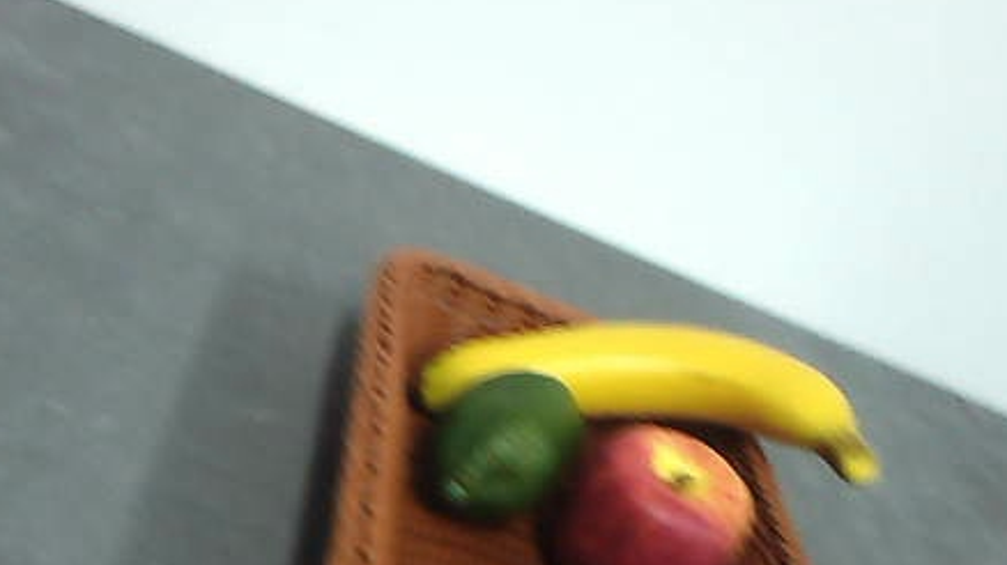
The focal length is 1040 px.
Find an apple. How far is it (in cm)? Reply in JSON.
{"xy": [656, 515], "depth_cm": 38.2}
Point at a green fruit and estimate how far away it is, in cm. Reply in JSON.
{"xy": [509, 437], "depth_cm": 40.0}
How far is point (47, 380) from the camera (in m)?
0.40
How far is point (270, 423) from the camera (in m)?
0.44
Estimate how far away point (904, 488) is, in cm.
67.8
